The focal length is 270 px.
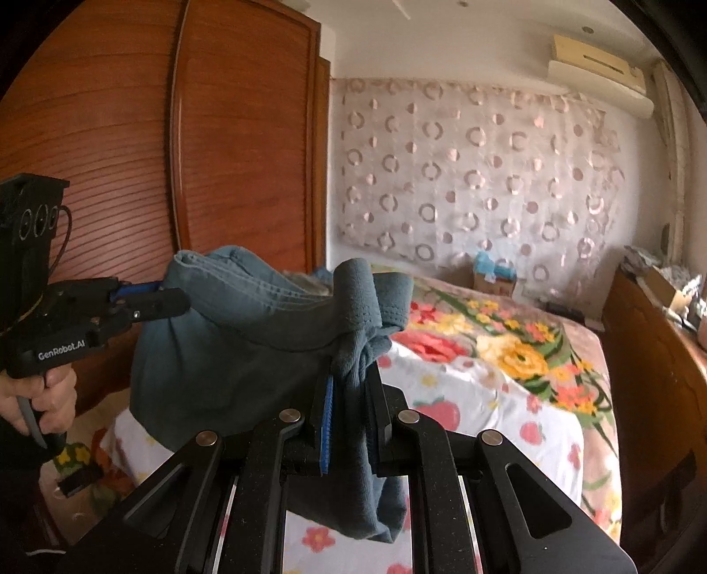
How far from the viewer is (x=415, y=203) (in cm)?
195.2

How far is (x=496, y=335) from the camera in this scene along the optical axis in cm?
101.2

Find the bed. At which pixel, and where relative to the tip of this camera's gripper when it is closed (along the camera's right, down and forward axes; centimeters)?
[499,374], offset (43.7, 19.8, 53.6)

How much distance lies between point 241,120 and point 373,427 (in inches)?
42.27

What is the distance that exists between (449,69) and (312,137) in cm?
127.2

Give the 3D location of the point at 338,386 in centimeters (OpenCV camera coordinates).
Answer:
(-0.3, 3.7, 10.3)

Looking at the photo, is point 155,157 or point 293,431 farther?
point 155,157

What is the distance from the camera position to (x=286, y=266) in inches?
50.80

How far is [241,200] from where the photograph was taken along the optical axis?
3.101 ft

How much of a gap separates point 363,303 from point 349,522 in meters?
0.102

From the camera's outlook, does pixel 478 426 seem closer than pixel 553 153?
Yes

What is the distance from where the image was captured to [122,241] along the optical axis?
23.79 inches

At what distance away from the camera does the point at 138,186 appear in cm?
60.2

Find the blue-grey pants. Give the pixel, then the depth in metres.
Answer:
(247, 352), 0.149 metres

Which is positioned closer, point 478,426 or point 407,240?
point 478,426

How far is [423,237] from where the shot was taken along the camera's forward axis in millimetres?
2029

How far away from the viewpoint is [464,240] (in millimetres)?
1881

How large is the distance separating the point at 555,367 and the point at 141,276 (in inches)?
59.74

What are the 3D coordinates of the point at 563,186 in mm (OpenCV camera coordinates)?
(1480, -728, 1308)
